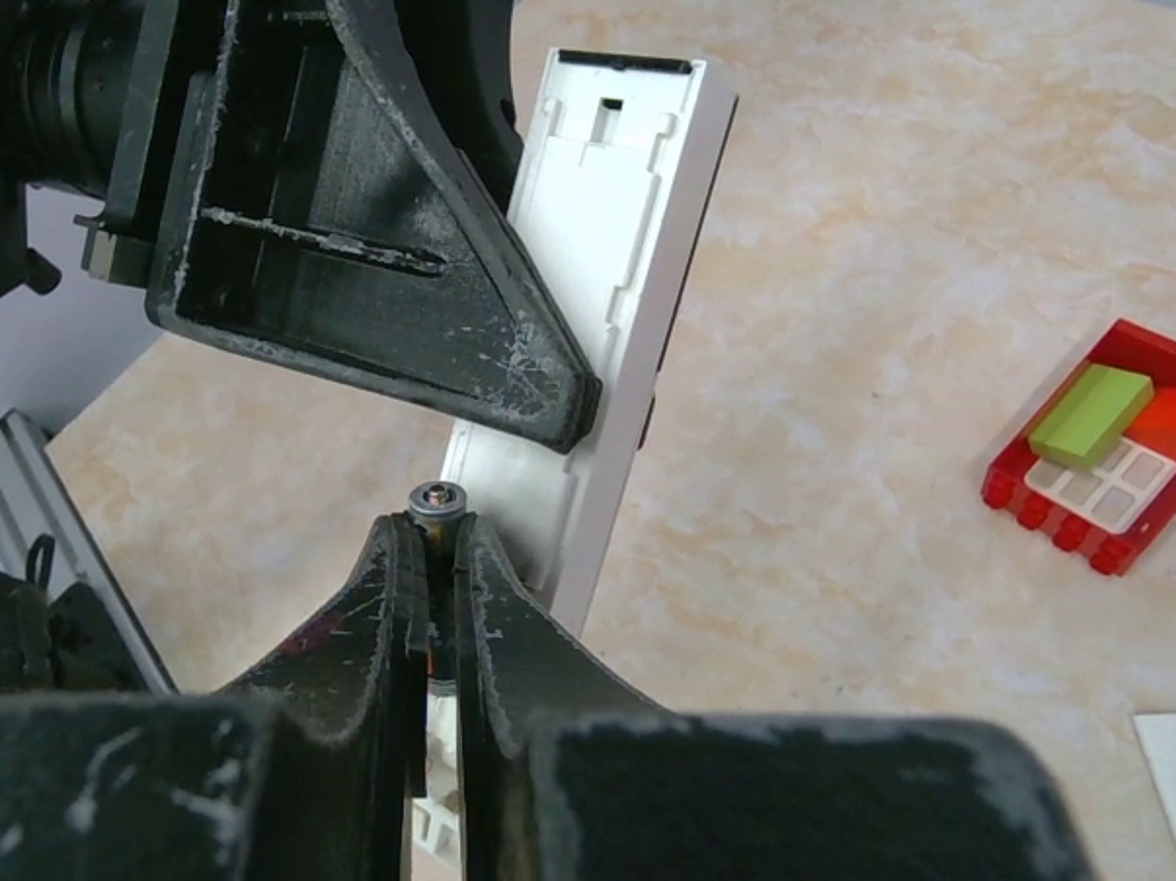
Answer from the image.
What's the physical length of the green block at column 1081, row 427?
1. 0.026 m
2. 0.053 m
2.
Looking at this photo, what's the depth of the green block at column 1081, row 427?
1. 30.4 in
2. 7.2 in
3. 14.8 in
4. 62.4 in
3.
